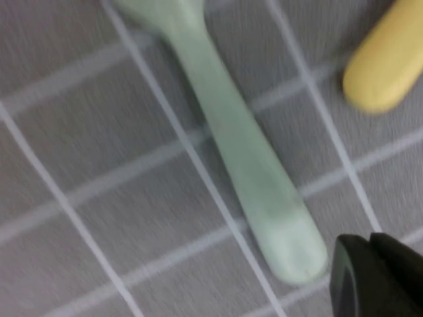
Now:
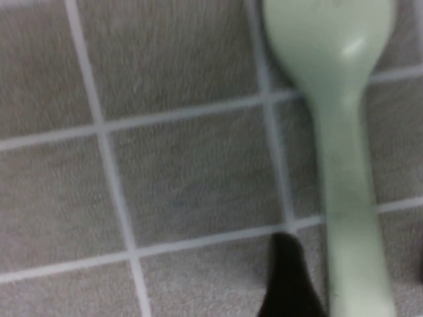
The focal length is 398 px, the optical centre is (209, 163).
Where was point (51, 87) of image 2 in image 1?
out of view
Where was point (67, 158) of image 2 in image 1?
out of view
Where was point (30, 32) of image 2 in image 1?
out of view
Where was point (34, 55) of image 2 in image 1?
out of view
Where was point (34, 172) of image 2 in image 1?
out of view
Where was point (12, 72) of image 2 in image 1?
out of view
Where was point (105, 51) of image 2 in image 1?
out of view
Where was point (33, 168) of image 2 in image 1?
out of view
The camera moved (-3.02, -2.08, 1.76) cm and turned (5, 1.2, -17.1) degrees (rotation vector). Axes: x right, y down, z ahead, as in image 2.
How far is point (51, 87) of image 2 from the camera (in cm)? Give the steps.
Match in image 1: out of view, so can't triangulate
Depth by eye ≈ 12.1 cm
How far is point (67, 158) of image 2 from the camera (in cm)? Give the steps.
Match in image 1: out of view, so can't triangulate
Depth by eye ≈ 12.4 cm
